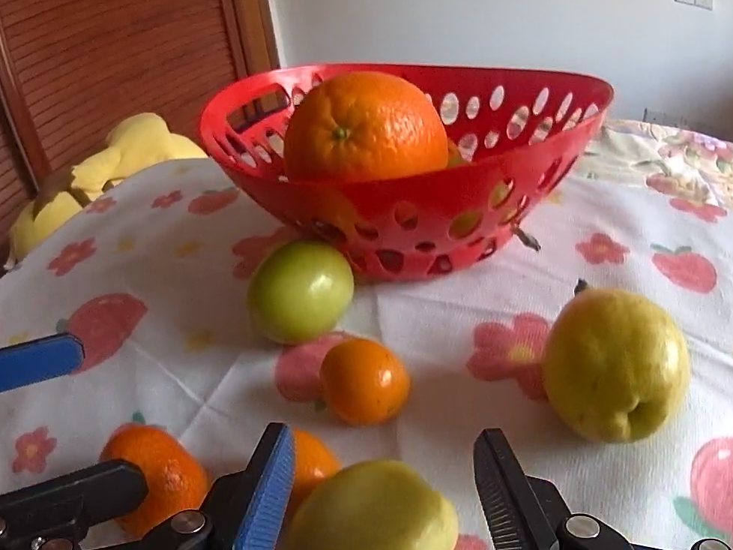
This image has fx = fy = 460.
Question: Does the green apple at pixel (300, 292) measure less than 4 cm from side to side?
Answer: No.

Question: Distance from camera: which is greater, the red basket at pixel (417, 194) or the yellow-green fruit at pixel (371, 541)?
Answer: The more distant is the red basket.

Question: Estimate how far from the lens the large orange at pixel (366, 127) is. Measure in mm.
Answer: Looks like 169 mm.

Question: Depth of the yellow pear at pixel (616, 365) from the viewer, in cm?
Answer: Roughly 13.9 cm.

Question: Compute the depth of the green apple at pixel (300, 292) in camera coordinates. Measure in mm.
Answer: It's 206 mm away.

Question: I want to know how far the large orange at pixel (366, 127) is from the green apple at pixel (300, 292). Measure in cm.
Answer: About 7.9 cm, straight-line.

